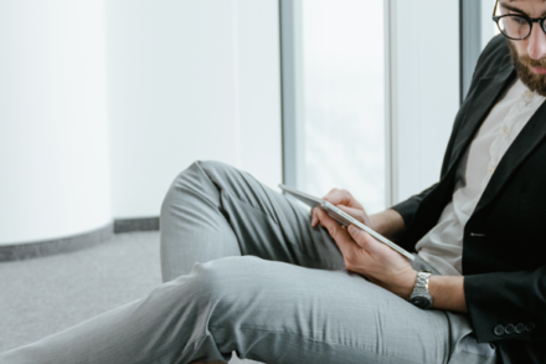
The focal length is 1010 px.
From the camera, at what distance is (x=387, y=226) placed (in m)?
1.89

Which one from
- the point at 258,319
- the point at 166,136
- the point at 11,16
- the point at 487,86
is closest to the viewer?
the point at 258,319

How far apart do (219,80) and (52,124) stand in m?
0.74

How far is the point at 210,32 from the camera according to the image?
12.7 feet

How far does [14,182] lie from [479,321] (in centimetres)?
223

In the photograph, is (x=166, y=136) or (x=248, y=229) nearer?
(x=248, y=229)

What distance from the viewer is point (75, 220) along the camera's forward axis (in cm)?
356

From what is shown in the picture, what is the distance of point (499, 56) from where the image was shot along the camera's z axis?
70.3 inches

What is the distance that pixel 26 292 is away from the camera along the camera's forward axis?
9.67ft

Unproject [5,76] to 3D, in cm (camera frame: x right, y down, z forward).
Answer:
(-86, -34, 333)

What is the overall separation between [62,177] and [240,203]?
1754 millimetres

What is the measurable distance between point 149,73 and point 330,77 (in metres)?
0.71

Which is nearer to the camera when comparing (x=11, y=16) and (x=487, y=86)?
(x=487, y=86)

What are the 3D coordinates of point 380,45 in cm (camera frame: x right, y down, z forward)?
(33, -43, 312)

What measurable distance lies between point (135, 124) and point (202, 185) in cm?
206

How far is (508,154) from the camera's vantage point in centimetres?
152

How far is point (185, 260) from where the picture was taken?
1.75 meters

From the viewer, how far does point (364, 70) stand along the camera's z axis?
335 centimetres

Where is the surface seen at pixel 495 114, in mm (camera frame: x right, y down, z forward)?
(383, -115, 1712)

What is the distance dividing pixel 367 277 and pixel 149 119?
2.38 meters

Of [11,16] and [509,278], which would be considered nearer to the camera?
[509,278]

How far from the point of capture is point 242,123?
4.00 metres

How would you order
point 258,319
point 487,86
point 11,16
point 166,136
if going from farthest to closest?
point 166,136 → point 11,16 → point 487,86 → point 258,319
